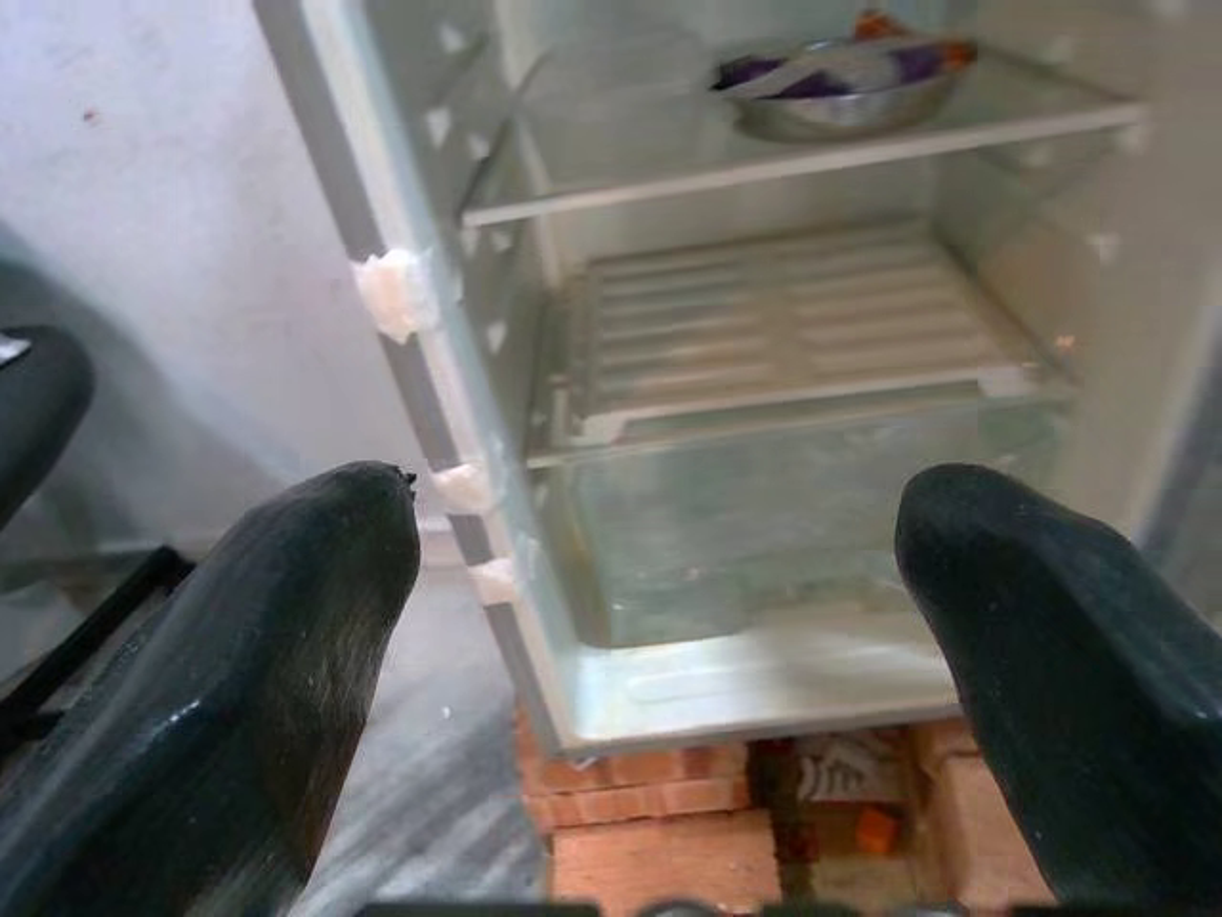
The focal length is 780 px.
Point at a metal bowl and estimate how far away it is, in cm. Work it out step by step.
Location: (902, 106)
Opposite edges: (741, 125), (945, 99)
Size in pixels = √((945 − 741)² + (125 − 99)²) = 206 px
True size ≈ 11.6 cm
Depth = focal length × true size / size in pixels = 780 × 11.6 / 206 = 43.9 cm
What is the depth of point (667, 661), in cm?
67.6
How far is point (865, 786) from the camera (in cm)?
79.8
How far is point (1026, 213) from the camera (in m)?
0.547
